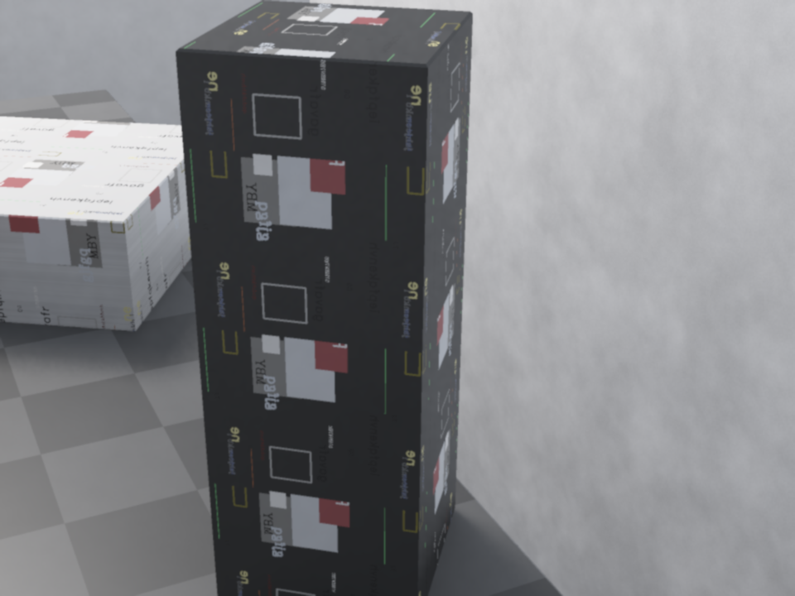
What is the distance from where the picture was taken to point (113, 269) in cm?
57.6

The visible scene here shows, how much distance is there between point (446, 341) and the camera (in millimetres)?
388

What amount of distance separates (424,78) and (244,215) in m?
0.070

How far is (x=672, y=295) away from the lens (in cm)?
64.8

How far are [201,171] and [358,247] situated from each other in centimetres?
5.1

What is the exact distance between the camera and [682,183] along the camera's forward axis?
62.2 centimetres

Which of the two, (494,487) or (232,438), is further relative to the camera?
(494,487)

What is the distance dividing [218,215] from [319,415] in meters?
0.072

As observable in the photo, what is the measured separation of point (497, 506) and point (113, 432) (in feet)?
1.520

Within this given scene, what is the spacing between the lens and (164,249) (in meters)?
0.627

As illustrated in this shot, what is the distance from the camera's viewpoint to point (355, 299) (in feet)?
1.116

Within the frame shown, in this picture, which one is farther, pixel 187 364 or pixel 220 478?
pixel 187 364

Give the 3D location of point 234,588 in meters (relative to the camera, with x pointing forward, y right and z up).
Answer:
(0.400, -0.057, -0.102)

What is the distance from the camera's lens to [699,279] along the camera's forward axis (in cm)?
62.4

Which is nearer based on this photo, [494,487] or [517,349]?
[517,349]

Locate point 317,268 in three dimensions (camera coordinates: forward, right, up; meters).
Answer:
(0.339, -0.024, 0.009)

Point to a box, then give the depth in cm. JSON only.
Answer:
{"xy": [328, 290], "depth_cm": 34.1}

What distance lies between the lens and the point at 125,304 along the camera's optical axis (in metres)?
0.584
